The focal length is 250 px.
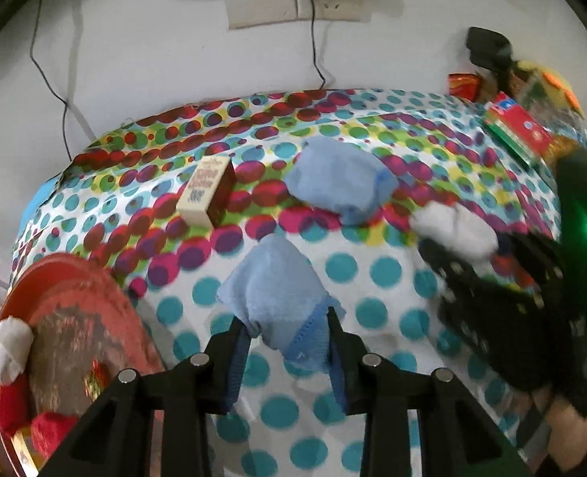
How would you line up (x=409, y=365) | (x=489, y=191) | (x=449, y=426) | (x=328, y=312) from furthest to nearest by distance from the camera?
(x=489, y=191) → (x=409, y=365) → (x=328, y=312) → (x=449, y=426)

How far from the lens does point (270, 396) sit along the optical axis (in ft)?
0.44

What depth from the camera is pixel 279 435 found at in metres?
0.12

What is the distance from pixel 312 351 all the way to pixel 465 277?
10.1cm

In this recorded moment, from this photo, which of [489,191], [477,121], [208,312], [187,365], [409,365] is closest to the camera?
[187,365]

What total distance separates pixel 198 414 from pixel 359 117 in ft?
1.05

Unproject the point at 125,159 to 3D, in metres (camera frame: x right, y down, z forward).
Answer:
(-0.221, -0.107, 0.258)

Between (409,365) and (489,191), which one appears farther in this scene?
(489,191)

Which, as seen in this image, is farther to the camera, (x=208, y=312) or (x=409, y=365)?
(x=208, y=312)

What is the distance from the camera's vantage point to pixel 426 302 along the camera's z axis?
157 mm

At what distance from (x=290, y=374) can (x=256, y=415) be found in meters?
0.04

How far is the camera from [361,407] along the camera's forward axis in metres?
0.06

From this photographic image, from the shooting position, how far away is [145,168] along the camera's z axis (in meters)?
0.25

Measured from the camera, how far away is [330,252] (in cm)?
18.3

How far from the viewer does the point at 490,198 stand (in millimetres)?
203

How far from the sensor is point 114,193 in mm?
234

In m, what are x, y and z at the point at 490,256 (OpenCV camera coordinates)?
(0.151, 0.012, 0.143)

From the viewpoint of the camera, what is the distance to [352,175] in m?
0.18

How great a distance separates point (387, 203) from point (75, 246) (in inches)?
13.11

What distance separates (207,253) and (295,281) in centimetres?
11.4

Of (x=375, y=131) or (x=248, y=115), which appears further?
(x=248, y=115)

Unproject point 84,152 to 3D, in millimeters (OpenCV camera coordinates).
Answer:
(-275, -119, 224)
